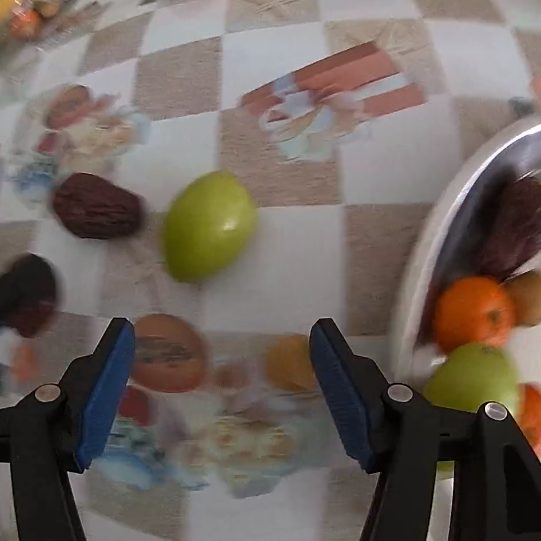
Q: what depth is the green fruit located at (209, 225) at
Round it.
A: 6 inches
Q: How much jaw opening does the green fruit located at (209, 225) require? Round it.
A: 2 inches
